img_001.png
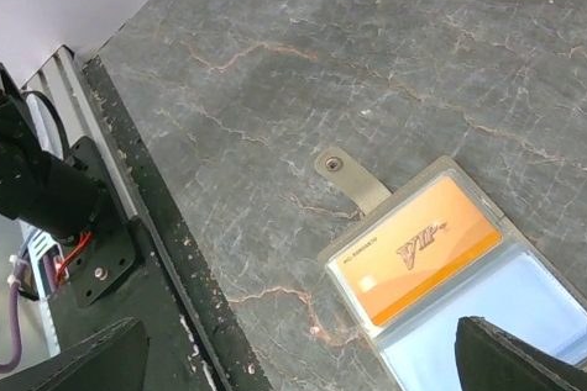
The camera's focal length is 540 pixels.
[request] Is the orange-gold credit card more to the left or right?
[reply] right
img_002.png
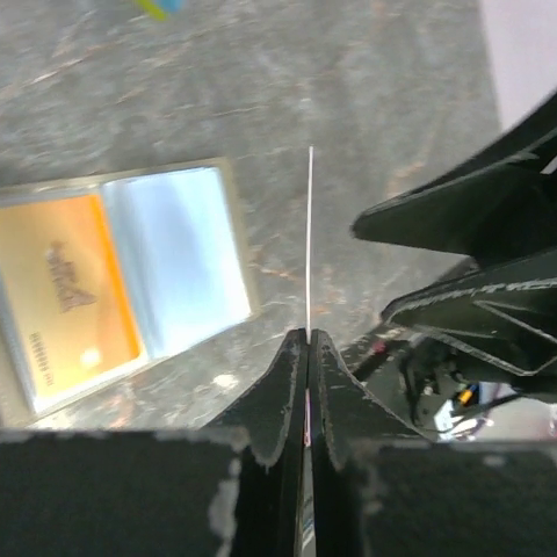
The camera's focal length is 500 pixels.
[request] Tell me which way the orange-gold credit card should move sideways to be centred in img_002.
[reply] right
